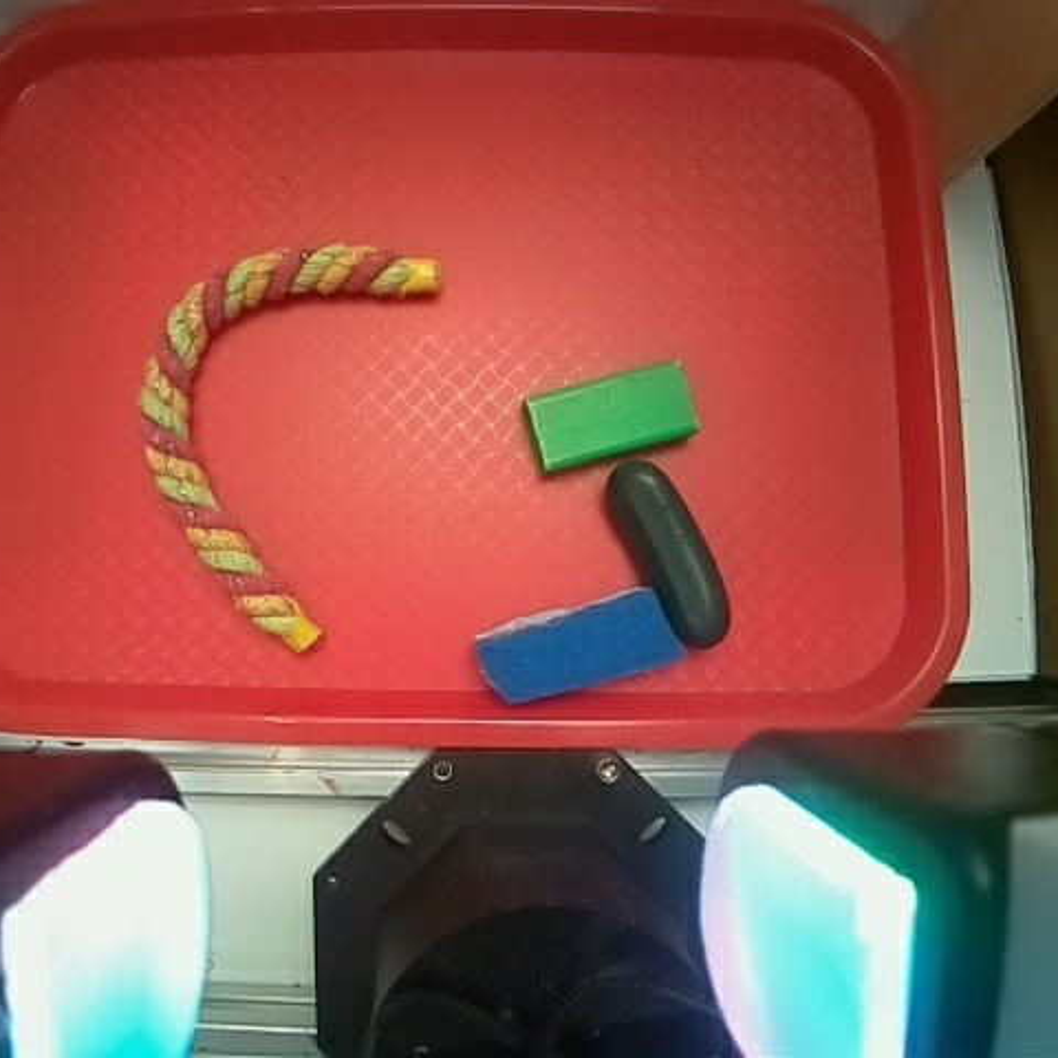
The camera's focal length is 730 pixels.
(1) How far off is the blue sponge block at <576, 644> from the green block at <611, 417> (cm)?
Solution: It comes to 8.5 cm.
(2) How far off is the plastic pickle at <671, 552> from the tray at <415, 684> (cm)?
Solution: It comes to 10.6 cm.
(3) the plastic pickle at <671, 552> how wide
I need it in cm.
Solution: Looks like 2.4 cm.
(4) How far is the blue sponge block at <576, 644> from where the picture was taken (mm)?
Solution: It's about 255 mm away.
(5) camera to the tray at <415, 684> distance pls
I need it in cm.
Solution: 27.7 cm from the camera.
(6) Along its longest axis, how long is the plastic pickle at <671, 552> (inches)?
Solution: Maybe 2.8 in.
